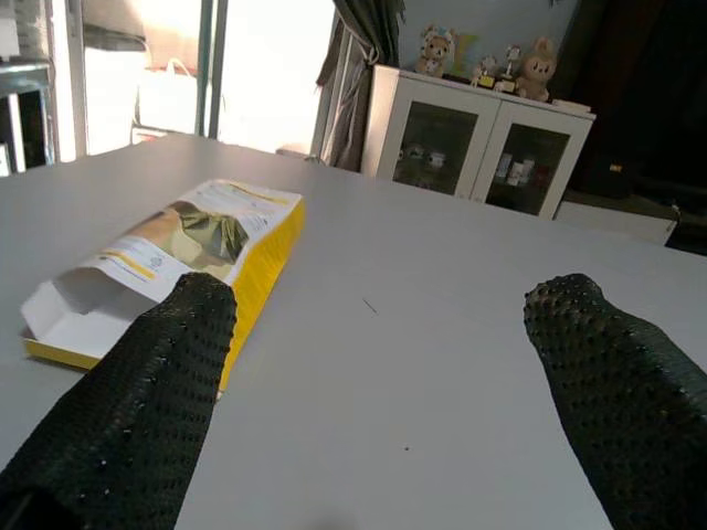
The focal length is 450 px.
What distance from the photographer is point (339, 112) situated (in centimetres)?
152.1

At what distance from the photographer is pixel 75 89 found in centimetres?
136.2

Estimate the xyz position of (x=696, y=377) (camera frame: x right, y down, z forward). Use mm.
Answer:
(50, 17, 64)

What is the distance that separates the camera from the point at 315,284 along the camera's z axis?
0.36 metres

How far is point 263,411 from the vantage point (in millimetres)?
222

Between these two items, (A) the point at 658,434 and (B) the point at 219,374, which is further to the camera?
(B) the point at 219,374

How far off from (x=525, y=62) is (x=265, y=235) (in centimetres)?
147.6

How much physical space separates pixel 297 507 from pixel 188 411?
5.04 inches

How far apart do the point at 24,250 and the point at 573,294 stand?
36.3 cm

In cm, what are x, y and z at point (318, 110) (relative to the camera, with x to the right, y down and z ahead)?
(-11.7, -52.4, 158.7)

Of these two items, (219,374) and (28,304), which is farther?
(28,304)

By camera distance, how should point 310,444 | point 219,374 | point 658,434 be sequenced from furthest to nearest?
1. point 310,444
2. point 219,374
3. point 658,434

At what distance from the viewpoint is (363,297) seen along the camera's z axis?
0.36 metres

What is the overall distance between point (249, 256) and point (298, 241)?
14.0 cm

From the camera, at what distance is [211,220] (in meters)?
0.31

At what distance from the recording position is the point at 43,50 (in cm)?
114.4

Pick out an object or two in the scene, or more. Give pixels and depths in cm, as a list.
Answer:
- carton (177, 258): 27.1 cm

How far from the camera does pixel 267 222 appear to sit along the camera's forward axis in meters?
0.33
